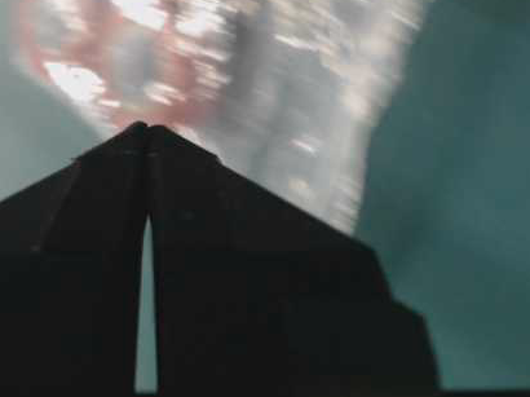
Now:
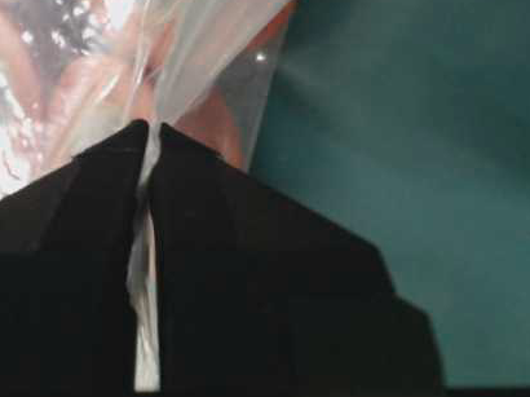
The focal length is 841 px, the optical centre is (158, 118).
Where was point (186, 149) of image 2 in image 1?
on the gripper
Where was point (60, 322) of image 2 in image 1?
on the gripper
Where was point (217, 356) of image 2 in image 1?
on the gripper
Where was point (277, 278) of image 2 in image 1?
on the gripper
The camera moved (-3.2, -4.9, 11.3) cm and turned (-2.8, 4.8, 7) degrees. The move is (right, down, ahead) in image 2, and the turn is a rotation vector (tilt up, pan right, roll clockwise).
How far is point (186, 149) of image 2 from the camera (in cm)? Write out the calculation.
Match in image 1: it moves with the camera, so can't triangulate
Depth ≈ 13.3 cm
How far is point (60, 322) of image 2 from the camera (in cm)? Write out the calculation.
Match in image 1: it moves with the camera, so can't triangulate
Depth ≈ 8.0 cm
